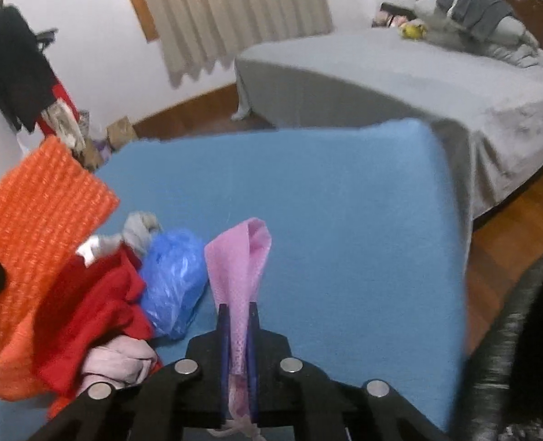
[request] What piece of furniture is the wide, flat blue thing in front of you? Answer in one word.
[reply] Table
[request] Going by depth from the camera, is the grey rag at <141, 225> the nearer one relative to the spot at pixel <372, 350>? Yes or no?
[reply] no
[request] Is it the blue cloth-covered table at <328, 212> or the spot at pixel <325, 63> that's farther from the camera?
[reply] It would be the spot at pixel <325, 63>.
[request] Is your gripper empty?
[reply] No, it is holding a strip of pale pink material.
[request] I want to know how far the pale pink cloth at <118, 362> is from the camera. (Unit: centimeters)
[reply] That's 12.7cm.
[request] How far is the crumpled blue bag at <173, 280> from where the picture was taken? (Unit: centimeters)
[reply] Roughly 17.0cm.
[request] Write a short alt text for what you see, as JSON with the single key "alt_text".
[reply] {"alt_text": "A black gripper holding a strip of pale pink cloth above a blue table, with crumpled colourful cloths to the left and a grey-covered bed or table behind."}
